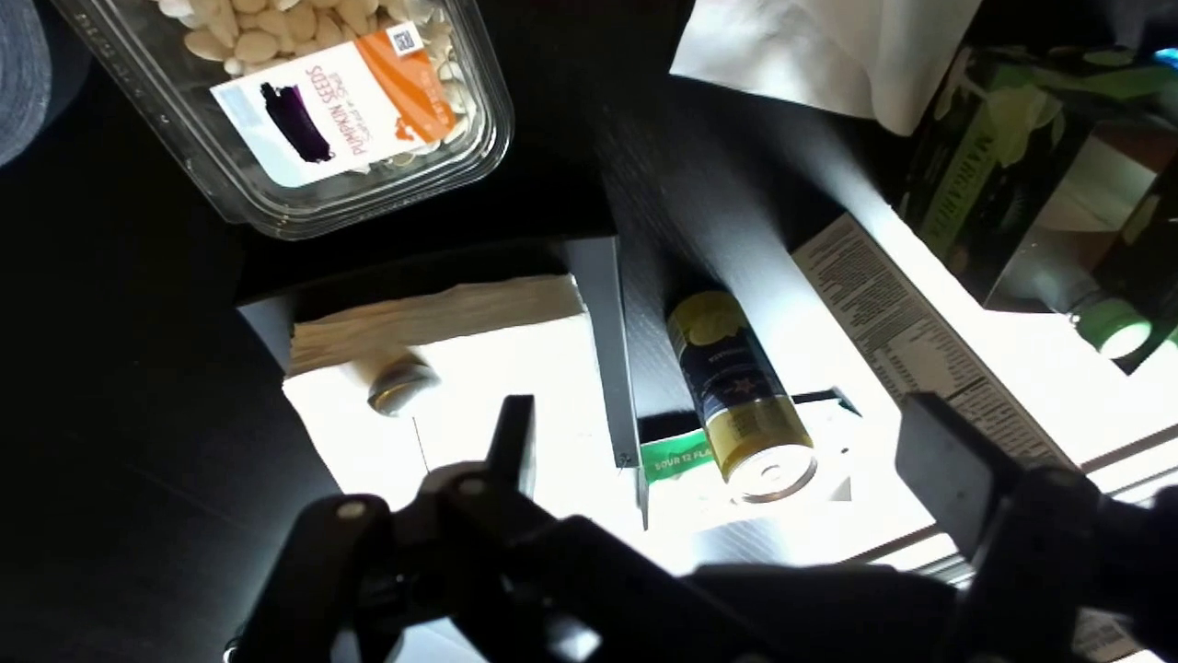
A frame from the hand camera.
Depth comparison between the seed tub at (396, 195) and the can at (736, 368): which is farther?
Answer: the can
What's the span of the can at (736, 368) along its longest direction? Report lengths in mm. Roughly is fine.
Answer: about 146mm
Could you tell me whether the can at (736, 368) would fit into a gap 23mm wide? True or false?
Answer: false
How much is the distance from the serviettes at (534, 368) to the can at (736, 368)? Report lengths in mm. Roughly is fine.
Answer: about 126mm
